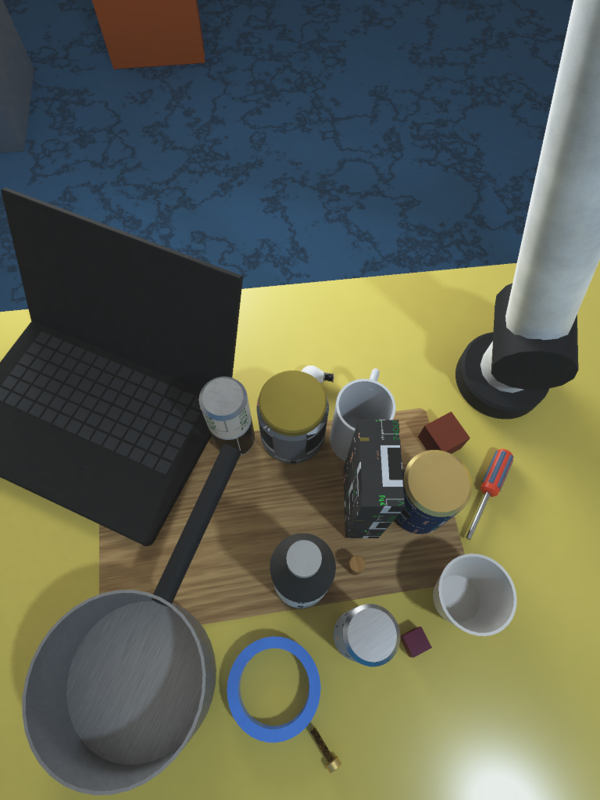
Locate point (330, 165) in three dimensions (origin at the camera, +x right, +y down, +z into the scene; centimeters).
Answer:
(10.5, -79.7, 179.9)

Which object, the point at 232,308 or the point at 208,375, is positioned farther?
the point at 208,375

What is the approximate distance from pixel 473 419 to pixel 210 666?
445 millimetres

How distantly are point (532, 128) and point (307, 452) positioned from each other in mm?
1801

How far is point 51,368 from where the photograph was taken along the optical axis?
2.378 feet

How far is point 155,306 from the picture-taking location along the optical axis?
2.127ft

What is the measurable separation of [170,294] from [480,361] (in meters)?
0.412

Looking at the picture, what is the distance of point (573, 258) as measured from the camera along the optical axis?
46.1 cm

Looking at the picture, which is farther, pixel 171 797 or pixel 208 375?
pixel 208 375

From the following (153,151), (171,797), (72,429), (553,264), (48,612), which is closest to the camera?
(553,264)

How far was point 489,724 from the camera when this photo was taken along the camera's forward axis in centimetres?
57.2

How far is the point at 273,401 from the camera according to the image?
1.969 ft

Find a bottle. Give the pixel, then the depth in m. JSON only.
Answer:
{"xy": [302, 569], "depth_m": 0.446}

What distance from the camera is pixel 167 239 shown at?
166.1 cm

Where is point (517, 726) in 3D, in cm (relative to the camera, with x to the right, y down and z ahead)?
(23.5, 35.2, 57.2)

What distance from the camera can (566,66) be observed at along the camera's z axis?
1.126ft

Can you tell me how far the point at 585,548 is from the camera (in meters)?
0.649

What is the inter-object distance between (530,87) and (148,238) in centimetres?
151.8
